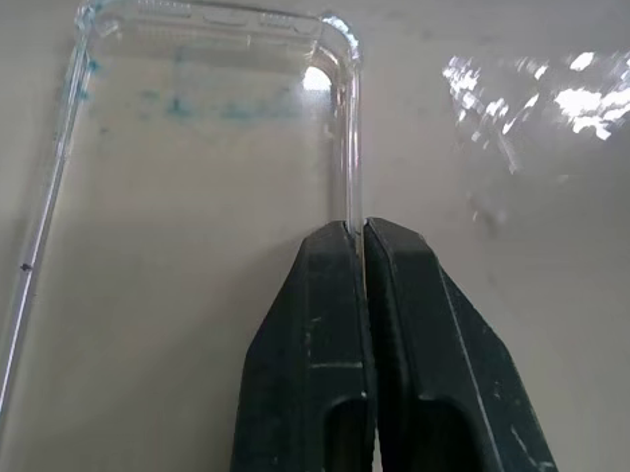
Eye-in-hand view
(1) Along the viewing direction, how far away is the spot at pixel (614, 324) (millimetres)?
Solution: 101 millimetres
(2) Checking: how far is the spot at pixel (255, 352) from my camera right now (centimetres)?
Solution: 6.7 centimetres
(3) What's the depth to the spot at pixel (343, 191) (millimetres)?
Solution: 107 millimetres
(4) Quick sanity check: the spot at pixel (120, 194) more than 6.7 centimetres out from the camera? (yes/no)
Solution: Yes
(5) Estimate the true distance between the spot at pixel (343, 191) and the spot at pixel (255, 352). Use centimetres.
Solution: 4.8 centimetres
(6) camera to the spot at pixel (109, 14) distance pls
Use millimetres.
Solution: 112 millimetres
